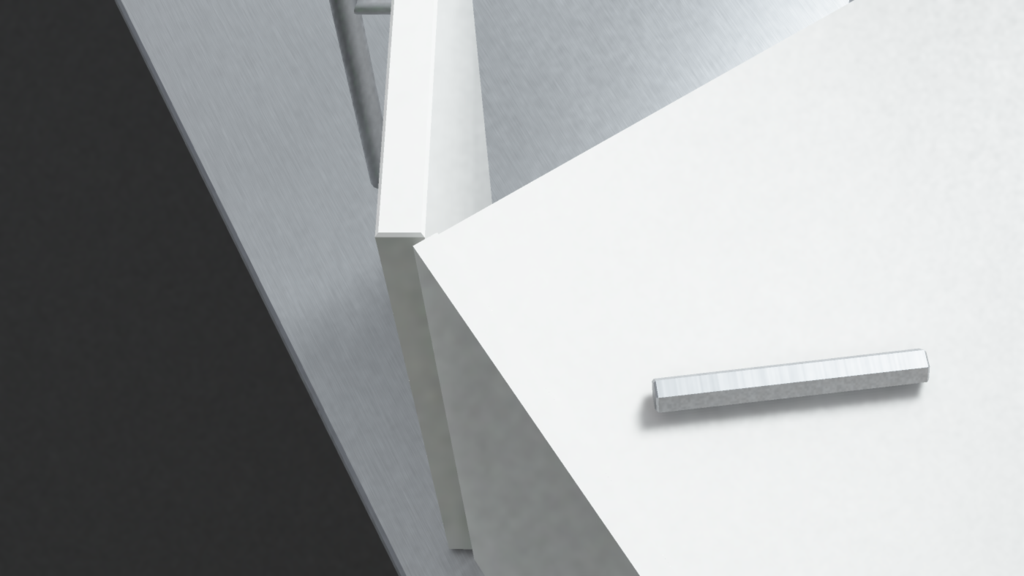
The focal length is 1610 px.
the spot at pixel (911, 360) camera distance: 42 cm.
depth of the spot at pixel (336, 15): 59 cm.
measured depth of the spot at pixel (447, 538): 69 cm.
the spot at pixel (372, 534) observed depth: 136 cm.
